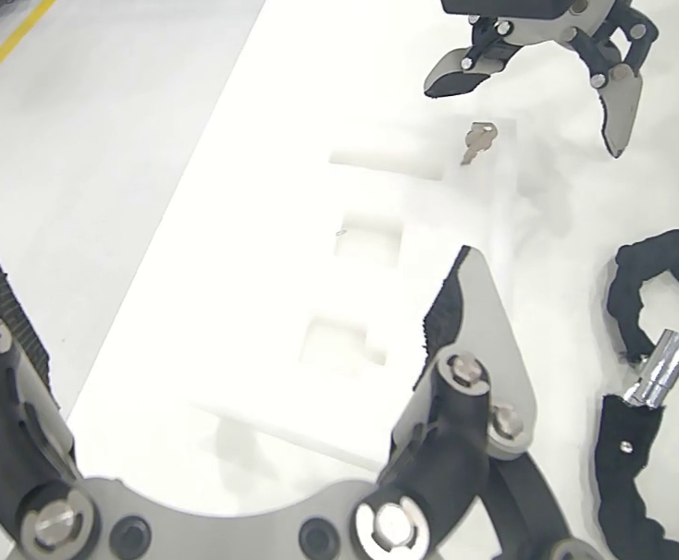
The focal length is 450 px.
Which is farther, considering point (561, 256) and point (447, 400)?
point (561, 256)

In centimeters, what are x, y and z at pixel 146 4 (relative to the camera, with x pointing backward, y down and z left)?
(-168.8, -121.5, 81.8)

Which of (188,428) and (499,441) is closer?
(499,441)

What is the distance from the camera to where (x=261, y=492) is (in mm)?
300

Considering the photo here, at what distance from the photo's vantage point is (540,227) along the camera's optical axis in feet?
1.361

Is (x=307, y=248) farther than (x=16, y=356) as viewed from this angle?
Yes

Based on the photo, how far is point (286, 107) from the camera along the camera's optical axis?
43.2 centimetres

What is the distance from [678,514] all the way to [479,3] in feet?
1.057

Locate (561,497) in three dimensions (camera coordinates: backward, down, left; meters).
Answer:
(-0.316, 0.132, -0.133)

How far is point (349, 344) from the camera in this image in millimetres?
319

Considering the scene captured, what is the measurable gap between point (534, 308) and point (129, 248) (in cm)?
98.7

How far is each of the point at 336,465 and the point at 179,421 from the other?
11.3 centimetres

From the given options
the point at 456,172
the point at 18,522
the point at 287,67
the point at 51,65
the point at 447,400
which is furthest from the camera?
the point at 51,65

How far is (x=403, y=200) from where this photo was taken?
383mm

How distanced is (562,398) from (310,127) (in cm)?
29.5

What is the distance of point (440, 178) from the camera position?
39.4cm

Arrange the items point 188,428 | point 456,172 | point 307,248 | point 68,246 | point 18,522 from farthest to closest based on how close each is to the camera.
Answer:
point 68,246, point 456,172, point 307,248, point 188,428, point 18,522

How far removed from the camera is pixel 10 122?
1343 millimetres

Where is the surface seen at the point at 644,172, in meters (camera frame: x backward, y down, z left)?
(-0.447, -0.098, -0.271)

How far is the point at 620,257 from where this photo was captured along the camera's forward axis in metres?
0.384

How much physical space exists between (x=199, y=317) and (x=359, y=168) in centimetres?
19.2

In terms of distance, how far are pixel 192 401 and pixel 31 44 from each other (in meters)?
2.083

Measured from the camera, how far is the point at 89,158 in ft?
4.069
